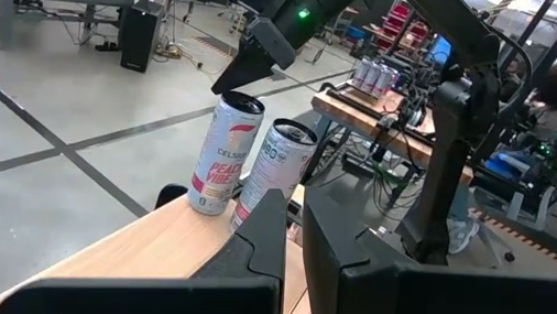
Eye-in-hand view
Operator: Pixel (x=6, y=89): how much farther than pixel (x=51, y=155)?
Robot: 0.35 m.
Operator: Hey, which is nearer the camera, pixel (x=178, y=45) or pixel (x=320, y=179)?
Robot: Pixel (x=320, y=179).
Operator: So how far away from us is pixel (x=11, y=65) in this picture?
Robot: 2.53 m.
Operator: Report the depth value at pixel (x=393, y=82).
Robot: 2.00 m.
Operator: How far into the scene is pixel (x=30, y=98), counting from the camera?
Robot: 2.27 m.
